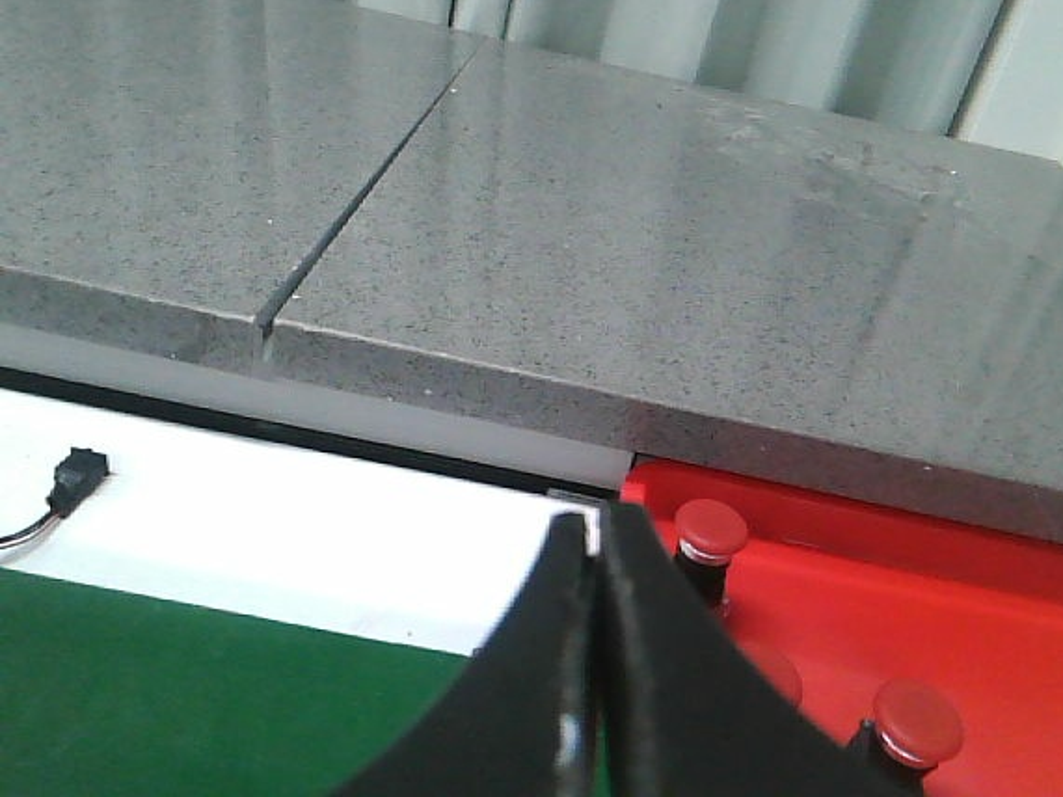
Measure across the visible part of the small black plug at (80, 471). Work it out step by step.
True span ≈ 3.8 cm
Edge pixels: (50, 506), (98, 452)
Span in the image = √((98 - 50)² + (506 - 452)²) = 72 px
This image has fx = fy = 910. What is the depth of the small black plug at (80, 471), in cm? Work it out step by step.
Distance = focal length × true span / span in the image = 910 × 3.8 / 72 = 48.0 cm
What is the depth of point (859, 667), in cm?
50.8
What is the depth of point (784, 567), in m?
0.564
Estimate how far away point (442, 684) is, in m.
0.373
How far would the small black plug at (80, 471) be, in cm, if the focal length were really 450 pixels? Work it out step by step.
Distance = focal length × true span / span in the image = 450 × 3.8 / 72 = 23.8 cm
